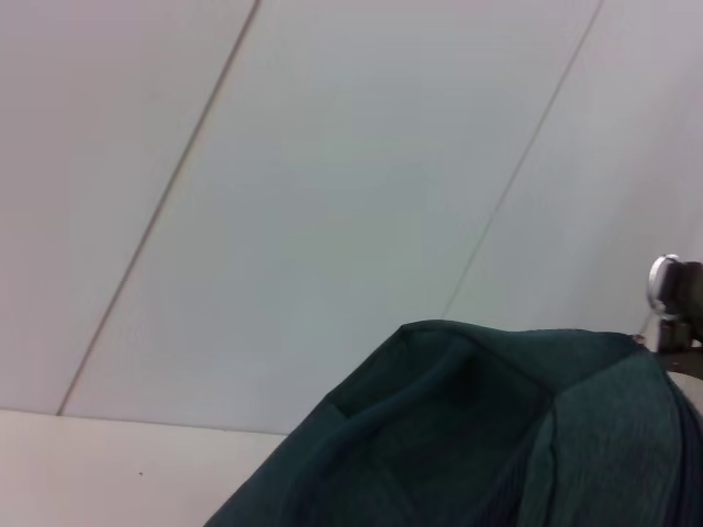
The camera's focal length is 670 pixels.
Distance, the point at (546, 130) to the point at (344, 69)? (Unit: centimetres) No need to be exact.
=> 29
Could you figure out which of the point at (546, 130) and the point at (99, 318) is farther away?
=> point at (546, 130)
Please tell me the depth of the point at (238, 415) as seen from the camera. (Unit: centimetres) No need to be exact.
=> 56
